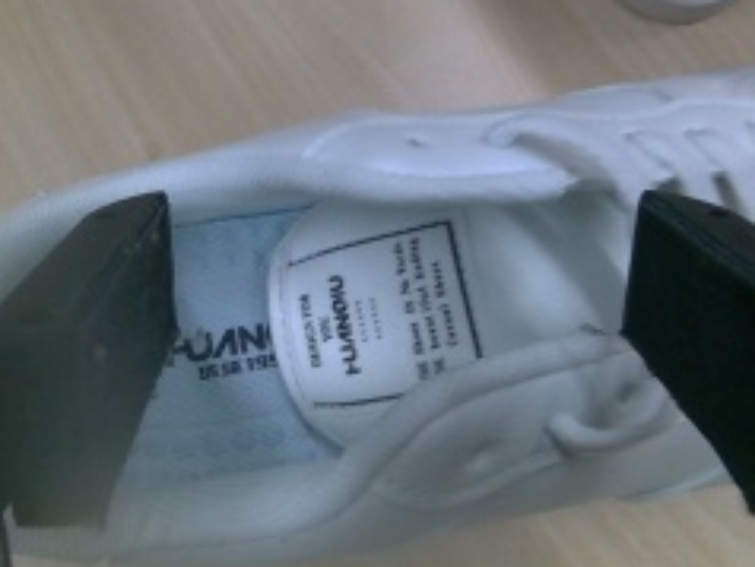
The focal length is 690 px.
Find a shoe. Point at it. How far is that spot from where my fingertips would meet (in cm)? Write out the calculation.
Where the fingertips would meet: pixel (392, 232), depth ≈ 11.2 cm
Shoe: pixel (410, 432), depth ≈ 10.9 cm
Ahead = object depth - fingertip depth = 10.9 - 11.2 = -0.3 cm
Right of the fingertips ≈ 0.3 cm
Down from the fingertips ≈ 3.1 cm
Total distance = √(ahead² + right² + down²) = √((-0.3)² + 0.3² + 3.1²) = 3.1 cm
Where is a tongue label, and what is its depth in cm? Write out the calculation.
Pixel: (375, 308)
Edge pixels: (287, 340), (464, 300)
Size in pixels = √((464 - 287)² + (340 - 300)²) = 181 px
Physical size ≈ 4.0 cm
Depth = focal length · physical size / size in pixels = 690 · 4.0 / 181 = 15.2 cm
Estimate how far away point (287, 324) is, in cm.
15.4
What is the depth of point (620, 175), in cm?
12.3
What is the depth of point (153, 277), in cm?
9.3
